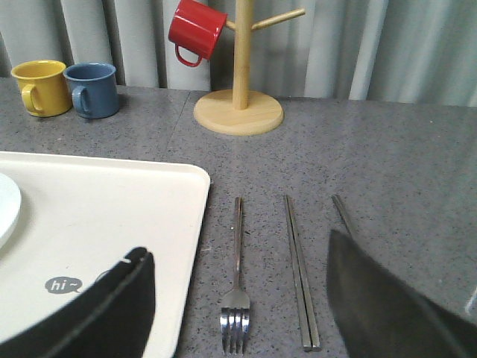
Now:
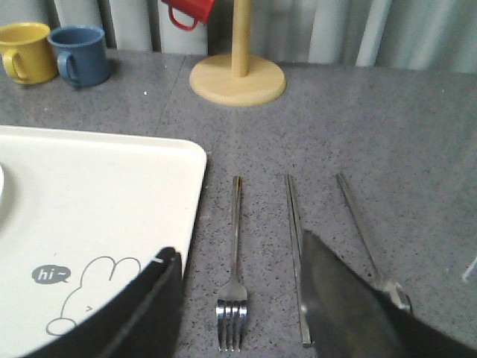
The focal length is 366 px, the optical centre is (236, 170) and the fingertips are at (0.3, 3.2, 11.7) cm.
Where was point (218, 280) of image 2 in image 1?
[222, 290]
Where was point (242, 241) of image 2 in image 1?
[244, 255]
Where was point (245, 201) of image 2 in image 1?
[247, 220]
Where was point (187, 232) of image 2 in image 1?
[192, 247]
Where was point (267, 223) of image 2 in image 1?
[267, 239]
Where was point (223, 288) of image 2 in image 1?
[227, 297]
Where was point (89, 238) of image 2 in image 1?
[99, 252]
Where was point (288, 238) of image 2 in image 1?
[287, 252]
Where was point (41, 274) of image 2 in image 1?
[54, 285]
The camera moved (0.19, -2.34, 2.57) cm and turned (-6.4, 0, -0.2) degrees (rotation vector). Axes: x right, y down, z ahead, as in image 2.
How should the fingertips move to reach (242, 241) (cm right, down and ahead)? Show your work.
Same point in image 1: (244, 255)
Lens distortion: small
Without the rotation = (244, 255) rotated by (6.4, 0, 0.2) degrees = (244, 213)
Disparity in y = 213 − 241 = -28 px
Pixels from centre = 213 − 170 = 43 px
Depth = (focal length × move down − pixels from centre × move ahead) ÷ disparity = (366 × (-2.34) − 43 × 2.57) ÷ (-28) = (-856.44 − 110.51) ÷ (-28) = -966.95 ÷ (-28) = 34.5 cm
Right of the camera = (x − centre x) × depth ÷ focal length = (242 − 236) × 34.5 ÷ 366 = 0.6 cm
Down from the camera = (y − centre y) × depth ÷ focal length = (241 − 170) × 34.5 ÷ 366 = 6.7 cm
Offset = (right, down, depth) − fingertips = (0.6, 6.7, 34.5) − (0.3, 3.2, 11.7) = (0.3, 3.5, 22.8) cm
Would the fingertips close on that exact spot? no
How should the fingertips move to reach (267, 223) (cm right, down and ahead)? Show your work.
Same point in image 1: (267, 239)
Lens distortion: small
Without the rotation = (267, 239) rotated by (6.4, 0, 0.2) degrees = (266, 197)
Disparity in y = 197 − 223 = -26 px
Pixels from centre = 197 − 170 = 27 px
Depth = (focal length × move down − pixels from centre × move ahead) ÷ disparity = (366 × (-2.34) − 27 × 2.57) ÷ (-26) = (-856.44 − 69.39) ÷ (-26) = -925.83 ÷ (-26) = 35.6 cm
Right of the camera = (x − centre x) × depth ÷ focal length = (267 − 236) × 35.6 ÷ 366 = 3.0 cm
Down from the camera = (y − centre y) × depth ÷ focal length = (223 − 170) × 35.6 ÷ 366 = 5.2 cm
Offset = (right, down, depth) − fingertips = (3.0, 5.2, 35.6) − (0.3, 3.2, 11.7) = (2.7, 2.0, 23.9) cm
Would the fingertips close on that exact spot? no
